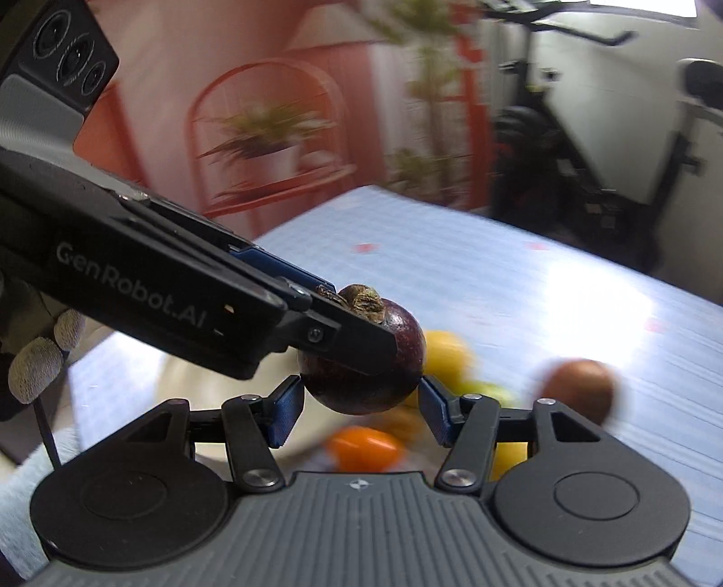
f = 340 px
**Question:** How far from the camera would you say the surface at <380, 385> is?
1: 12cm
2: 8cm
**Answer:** 1

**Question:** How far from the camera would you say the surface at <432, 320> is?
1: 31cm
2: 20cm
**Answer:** 1

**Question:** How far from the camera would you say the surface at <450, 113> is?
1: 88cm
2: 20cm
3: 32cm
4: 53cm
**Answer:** 1

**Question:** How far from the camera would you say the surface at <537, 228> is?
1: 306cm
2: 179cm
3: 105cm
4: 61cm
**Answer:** 3

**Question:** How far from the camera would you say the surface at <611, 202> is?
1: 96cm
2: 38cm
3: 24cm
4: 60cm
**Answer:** 4

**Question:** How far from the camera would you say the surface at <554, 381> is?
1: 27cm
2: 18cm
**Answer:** 2

